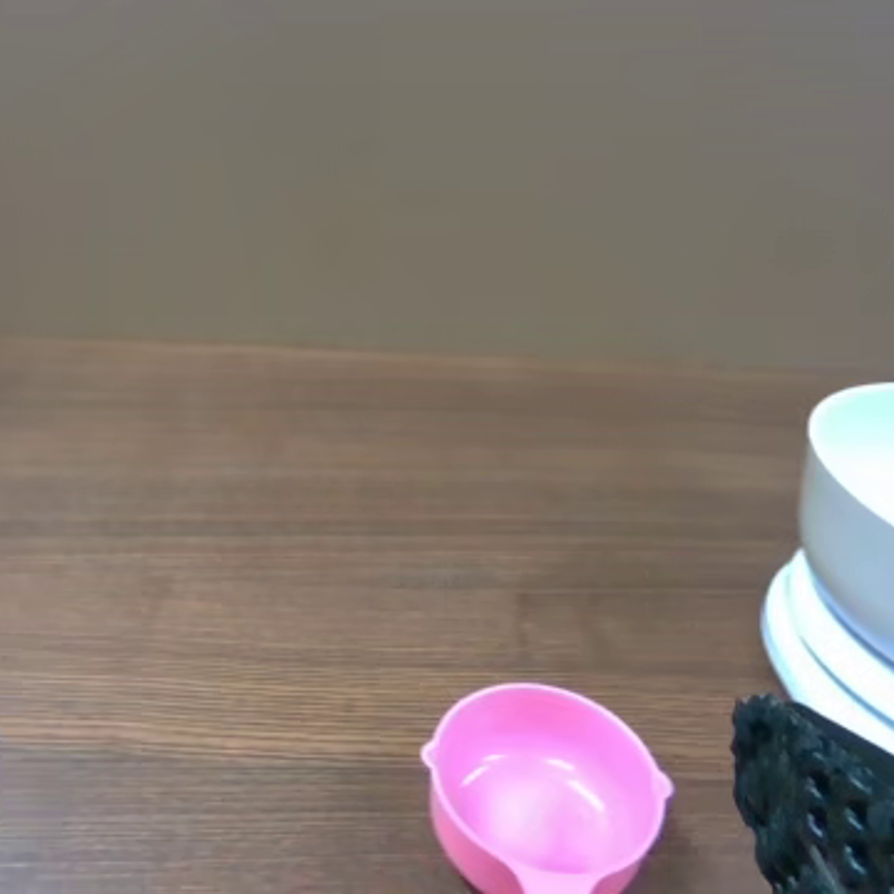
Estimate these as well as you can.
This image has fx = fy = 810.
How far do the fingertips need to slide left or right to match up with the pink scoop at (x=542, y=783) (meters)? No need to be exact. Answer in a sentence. Centering the tool tip on the pink scoop at (x=542, y=783) calls for a sideways translation of 0.06 m right.
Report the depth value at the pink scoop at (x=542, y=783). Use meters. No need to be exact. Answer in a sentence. From where the picture was taken, the pink scoop at (x=542, y=783) is about 0.28 m away.
